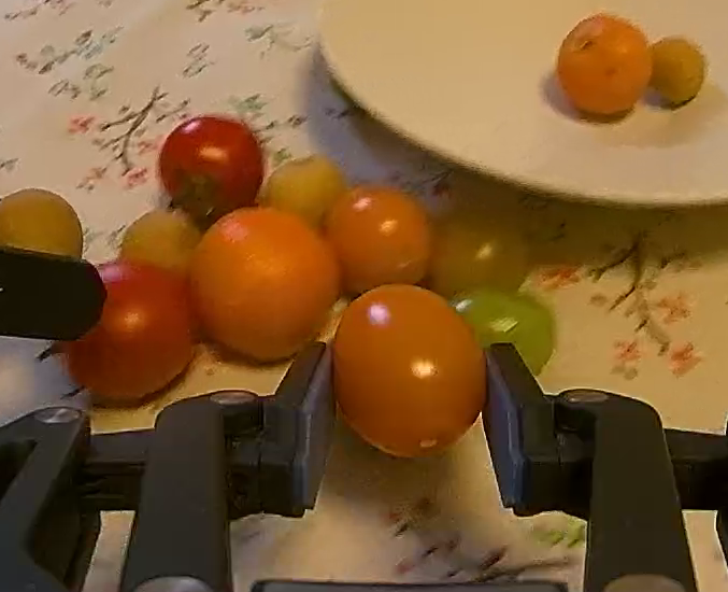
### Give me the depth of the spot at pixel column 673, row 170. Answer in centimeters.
23.0

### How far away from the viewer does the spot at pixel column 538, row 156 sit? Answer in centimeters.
25.1

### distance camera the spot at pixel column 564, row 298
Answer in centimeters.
22.9

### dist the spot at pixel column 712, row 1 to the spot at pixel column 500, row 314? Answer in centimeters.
19.8

